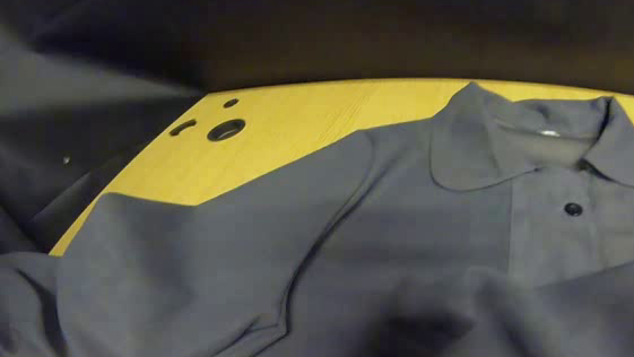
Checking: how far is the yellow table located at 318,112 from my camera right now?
42.0 cm.
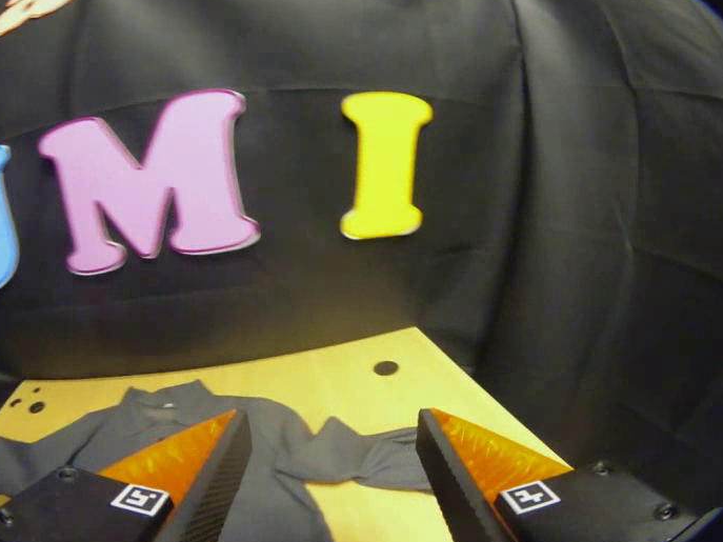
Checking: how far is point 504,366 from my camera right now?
75.5 cm.
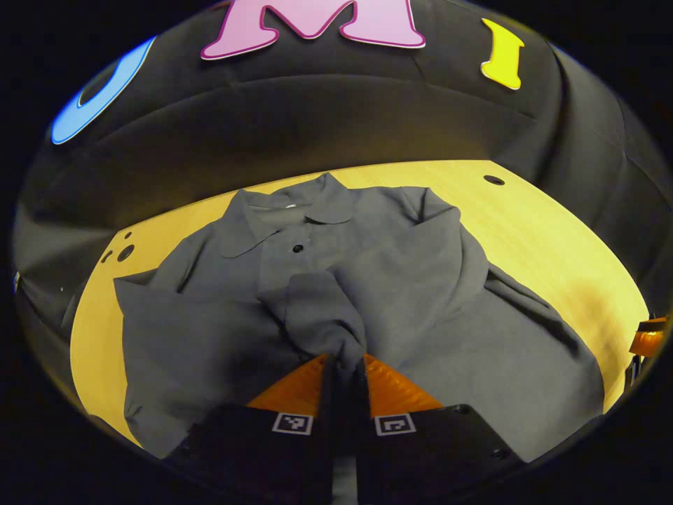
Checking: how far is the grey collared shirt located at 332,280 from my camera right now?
20.8 cm.
